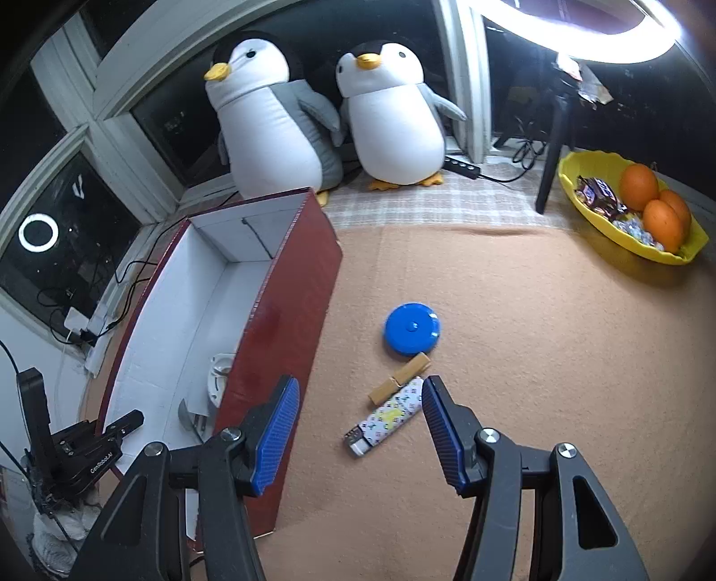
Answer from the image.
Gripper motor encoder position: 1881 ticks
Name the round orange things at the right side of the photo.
They look like oranges.
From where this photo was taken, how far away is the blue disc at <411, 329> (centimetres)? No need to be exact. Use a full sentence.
The distance between the lens and the blue disc at <411, 329> is 24 centimeters.
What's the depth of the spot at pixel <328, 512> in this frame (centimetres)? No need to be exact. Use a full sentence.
The spot at pixel <328, 512> lies at roughly 19 centimeters from the camera.
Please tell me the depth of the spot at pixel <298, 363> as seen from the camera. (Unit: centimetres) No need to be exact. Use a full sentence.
From where the picture was taken, the spot at pixel <298, 363> is about 24 centimeters away.
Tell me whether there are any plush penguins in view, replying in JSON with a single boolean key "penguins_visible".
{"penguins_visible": true}
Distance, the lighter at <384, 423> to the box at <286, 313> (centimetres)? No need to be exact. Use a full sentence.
distance from the lighter at <384, 423> to the box at <286, 313> is roughly 12 centimeters
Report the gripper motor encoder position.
1881 ticks
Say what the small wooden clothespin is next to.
The clothespin is next to a lighter with a patterned wrapper and a round blue lid-like object.
